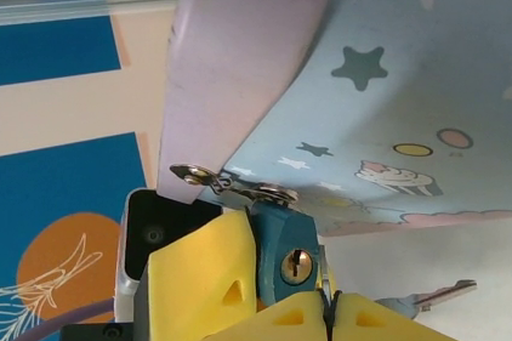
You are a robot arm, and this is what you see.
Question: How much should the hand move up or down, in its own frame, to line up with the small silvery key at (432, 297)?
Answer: 0.113 meters down

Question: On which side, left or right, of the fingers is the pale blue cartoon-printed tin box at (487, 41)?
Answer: Right

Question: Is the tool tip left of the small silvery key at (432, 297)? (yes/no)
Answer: Yes

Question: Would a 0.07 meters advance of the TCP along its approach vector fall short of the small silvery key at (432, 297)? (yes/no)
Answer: Yes

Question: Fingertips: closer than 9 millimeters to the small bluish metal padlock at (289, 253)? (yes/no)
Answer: No

